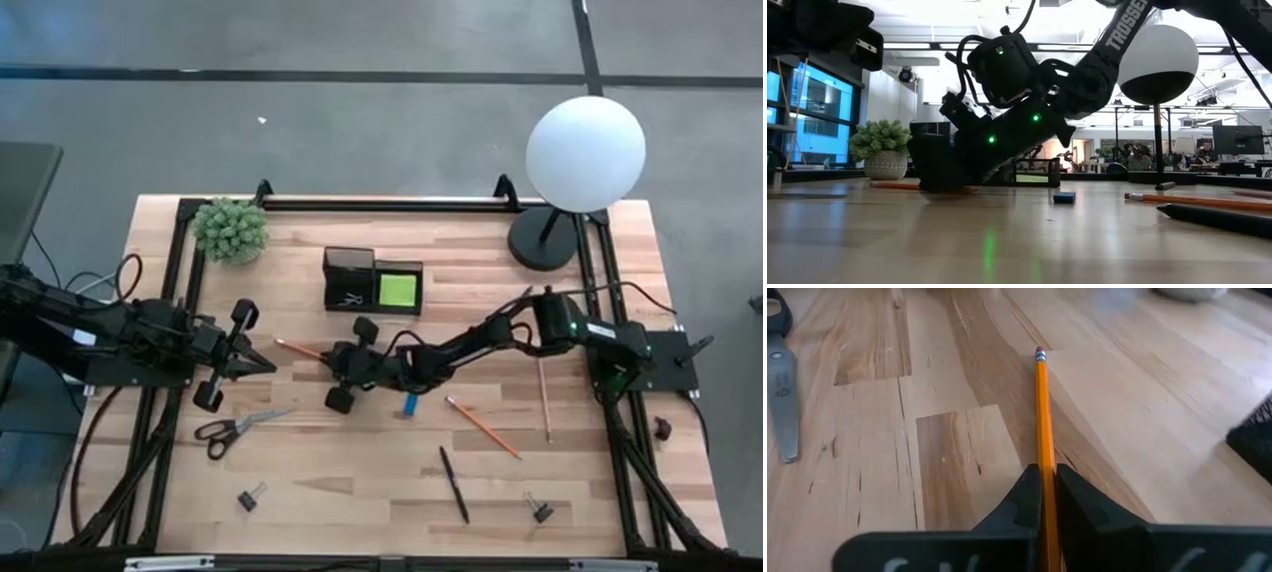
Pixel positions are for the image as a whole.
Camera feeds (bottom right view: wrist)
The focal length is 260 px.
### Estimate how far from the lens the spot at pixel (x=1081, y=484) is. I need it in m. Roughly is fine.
Roughly 0.08 metres

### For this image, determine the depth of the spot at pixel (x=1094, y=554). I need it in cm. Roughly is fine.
Roughly 6 centimetres

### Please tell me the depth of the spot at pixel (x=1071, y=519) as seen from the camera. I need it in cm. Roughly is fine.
Roughly 7 centimetres

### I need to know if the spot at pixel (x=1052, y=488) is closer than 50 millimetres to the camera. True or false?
False

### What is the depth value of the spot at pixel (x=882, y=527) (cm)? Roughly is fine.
Roughly 10 centimetres

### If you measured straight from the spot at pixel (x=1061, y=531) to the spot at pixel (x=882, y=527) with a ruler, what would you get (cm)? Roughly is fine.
Roughly 7 centimetres

